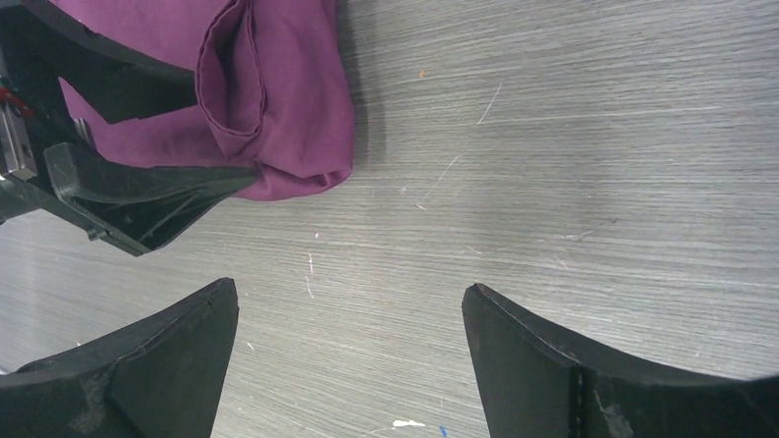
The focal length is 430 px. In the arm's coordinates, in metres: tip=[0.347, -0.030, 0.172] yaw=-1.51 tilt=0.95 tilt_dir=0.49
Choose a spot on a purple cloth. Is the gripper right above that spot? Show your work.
Purple cloth: pixel (268, 123)
Going straight down, the gripper lands at: (472, 258)
Gap right in the picture ≈ -0.101 m
Gap up in the picture ≈ 0.085 m
Picture right, in the arm's axes = (cos(yaw), sin(yaw)) = (cos(-1.51), sin(-1.51)) = (0.061, -0.998)
Picture up, in the arm's axes = (-sin(yaw), cos(yaw)) = (0.998, 0.061)
Move = gap right · picture right + gap up · picture up = -0.101 · (0.061, -0.998) + 0.085 · (0.998, 0.061) = (0.079, 0.106) m
Goal = tip + move = (0.347, -0.030) + (0.079, 0.106) = (0.426, 0.076) m
Distance to move = √(0.079² + 0.106²) = 0.132 m
Lined up (within 0.02 m)? 0.132 ≥ 0.02, so no
